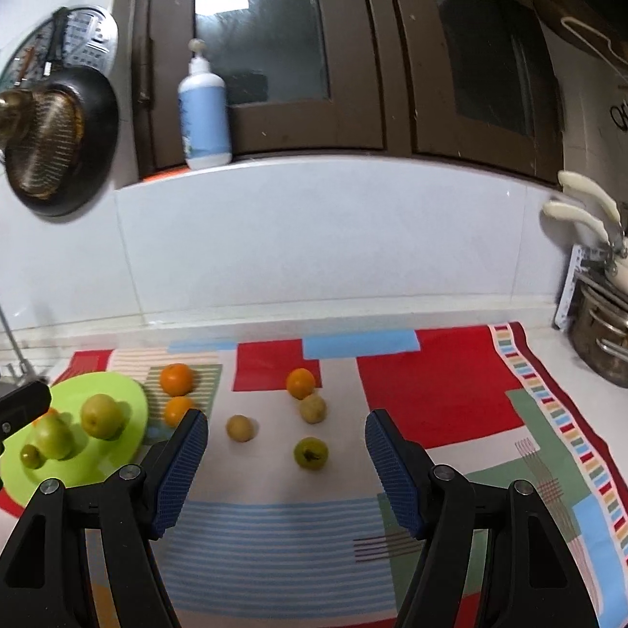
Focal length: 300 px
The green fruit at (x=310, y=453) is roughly 3.0 centimetres across.
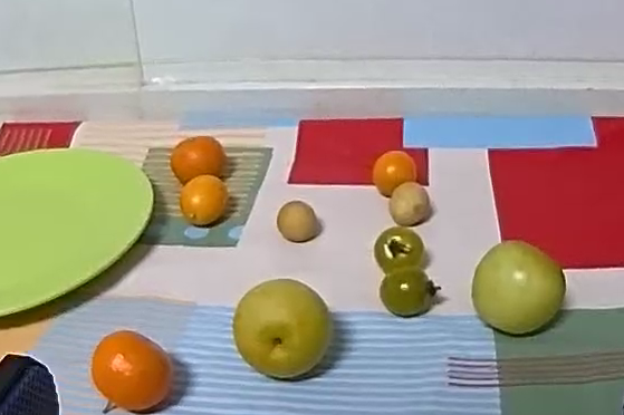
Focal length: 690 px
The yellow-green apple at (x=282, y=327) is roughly 4.9 centimetres across.
